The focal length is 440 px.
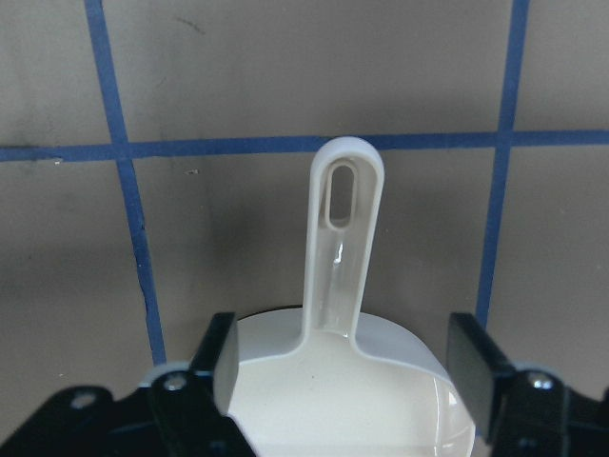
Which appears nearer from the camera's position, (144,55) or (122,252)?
(144,55)

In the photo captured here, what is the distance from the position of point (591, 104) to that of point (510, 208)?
0.077m

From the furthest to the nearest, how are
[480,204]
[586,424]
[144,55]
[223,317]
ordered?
[480,204], [144,55], [223,317], [586,424]

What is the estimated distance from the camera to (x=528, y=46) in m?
0.254

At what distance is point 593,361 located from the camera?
1.051ft

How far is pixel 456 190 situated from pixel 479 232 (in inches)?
1.32

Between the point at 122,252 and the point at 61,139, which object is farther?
the point at 122,252

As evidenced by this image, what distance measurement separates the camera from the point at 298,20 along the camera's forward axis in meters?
0.246

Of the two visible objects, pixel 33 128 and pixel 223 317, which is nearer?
pixel 223 317

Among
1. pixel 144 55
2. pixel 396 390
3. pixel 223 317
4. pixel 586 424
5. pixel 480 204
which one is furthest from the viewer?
pixel 396 390

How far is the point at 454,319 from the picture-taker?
0.147 m

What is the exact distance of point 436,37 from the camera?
9.87 inches

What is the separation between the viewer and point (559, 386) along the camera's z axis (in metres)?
0.102

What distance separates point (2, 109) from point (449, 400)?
0.351 meters

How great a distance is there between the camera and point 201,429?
0.292 feet

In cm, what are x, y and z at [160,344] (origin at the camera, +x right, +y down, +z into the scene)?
(-10.3, 8.1, 30.7)

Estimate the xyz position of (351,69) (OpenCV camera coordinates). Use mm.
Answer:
(25, -91, 255)

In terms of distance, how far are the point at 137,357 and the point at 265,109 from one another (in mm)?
194

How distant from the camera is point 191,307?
29.9cm

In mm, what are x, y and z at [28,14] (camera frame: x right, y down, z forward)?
(-155, -117, 241)

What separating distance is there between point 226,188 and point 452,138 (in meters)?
0.142

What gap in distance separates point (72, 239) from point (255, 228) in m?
0.117

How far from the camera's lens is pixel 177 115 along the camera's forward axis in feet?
0.851
